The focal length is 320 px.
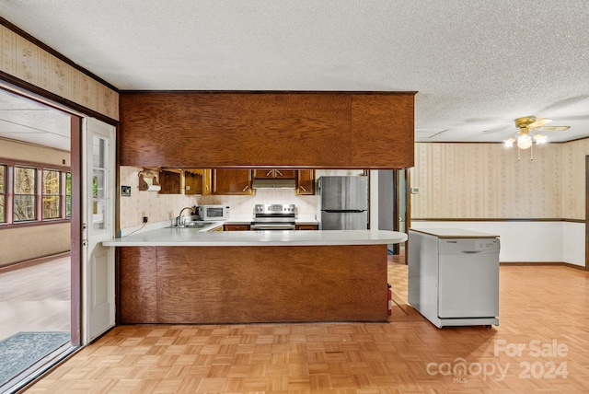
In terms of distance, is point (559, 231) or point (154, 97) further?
point (559, 231)

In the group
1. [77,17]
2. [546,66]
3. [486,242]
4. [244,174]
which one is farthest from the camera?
[244,174]

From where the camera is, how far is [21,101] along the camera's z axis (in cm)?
353

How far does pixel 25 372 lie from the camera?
235cm

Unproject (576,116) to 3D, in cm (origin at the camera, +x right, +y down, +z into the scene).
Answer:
(366, -105, 415)

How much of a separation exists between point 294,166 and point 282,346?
1712 mm

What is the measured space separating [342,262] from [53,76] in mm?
2905

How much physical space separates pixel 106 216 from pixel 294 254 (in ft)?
6.12

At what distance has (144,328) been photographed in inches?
125

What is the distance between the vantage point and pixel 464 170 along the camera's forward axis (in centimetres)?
598

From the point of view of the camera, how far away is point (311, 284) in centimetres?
326

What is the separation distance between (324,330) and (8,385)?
242cm

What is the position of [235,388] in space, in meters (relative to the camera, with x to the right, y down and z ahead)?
(-0.40, 1.31, 2.18)

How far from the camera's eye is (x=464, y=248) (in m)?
3.14

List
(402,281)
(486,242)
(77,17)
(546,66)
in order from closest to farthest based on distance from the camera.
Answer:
(77,17), (546,66), (486,242), (402,281)

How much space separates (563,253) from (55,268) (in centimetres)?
930

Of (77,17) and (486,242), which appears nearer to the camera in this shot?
(77,17)

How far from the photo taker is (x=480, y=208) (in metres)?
5.99

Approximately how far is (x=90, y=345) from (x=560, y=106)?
214 inches

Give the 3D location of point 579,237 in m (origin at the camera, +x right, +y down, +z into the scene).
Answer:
(5.07, 0.73, 5.69)

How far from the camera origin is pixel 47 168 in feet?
22.1

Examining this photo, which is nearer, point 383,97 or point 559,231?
point 383,97

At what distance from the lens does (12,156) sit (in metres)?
5.94
